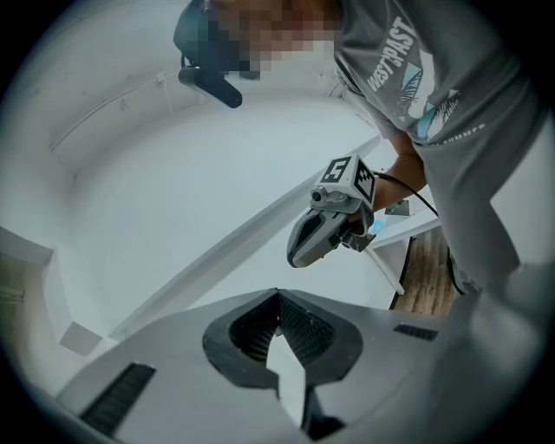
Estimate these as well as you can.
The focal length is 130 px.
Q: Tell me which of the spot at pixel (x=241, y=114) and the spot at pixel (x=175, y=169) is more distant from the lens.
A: the spot at pixel (x=241, y=114)
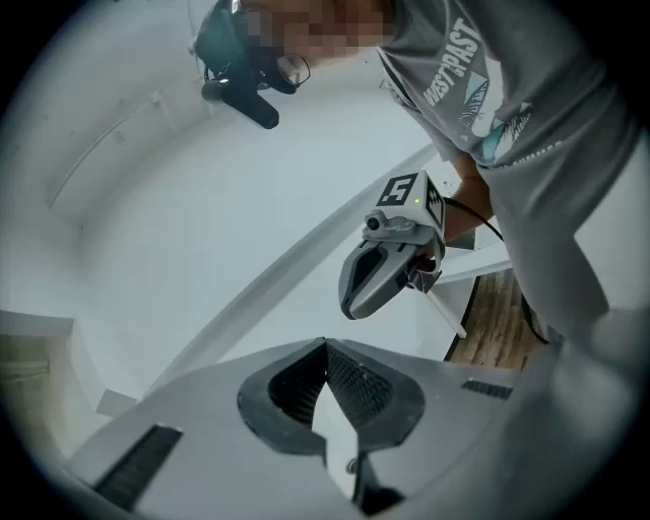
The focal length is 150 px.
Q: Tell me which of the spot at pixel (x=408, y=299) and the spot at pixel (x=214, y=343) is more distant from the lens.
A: the spot at pixel (x=408, y=299)
